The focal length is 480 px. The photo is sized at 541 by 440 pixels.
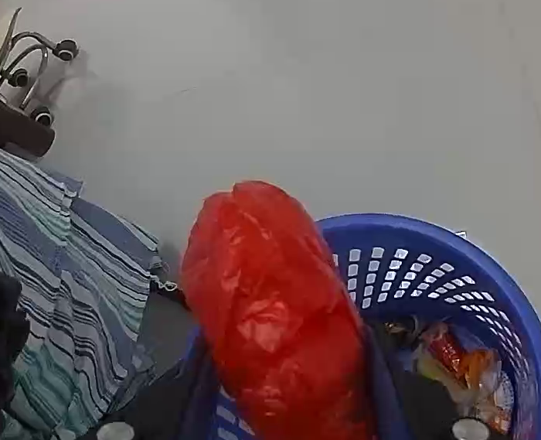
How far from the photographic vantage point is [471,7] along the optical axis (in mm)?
639

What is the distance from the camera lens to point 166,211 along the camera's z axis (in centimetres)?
78.4

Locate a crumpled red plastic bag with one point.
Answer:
[287,337]

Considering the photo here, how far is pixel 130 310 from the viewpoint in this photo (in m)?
0.51

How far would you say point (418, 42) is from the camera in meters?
0.66

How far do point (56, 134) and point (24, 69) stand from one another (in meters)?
0.41

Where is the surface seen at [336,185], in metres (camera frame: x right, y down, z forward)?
(0.090, -0.046, 0.643)

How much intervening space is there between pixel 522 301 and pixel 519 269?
282 millimetres

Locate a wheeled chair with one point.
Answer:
(32, 59)

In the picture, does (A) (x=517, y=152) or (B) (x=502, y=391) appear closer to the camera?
(B) (x=502, y=391)

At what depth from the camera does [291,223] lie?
106 millimetres

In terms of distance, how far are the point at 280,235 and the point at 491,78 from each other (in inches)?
23.57

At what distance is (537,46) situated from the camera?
1.843 feet

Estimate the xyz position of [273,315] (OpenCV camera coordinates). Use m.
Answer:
(0.001, 0.019, 0.095)

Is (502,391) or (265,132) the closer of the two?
(502,391)

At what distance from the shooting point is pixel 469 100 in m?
0.59

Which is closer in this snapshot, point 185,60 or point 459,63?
point 459,63

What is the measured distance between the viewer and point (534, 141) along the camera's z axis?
52.2 centimetres

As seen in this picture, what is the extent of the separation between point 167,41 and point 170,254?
1.727 ft
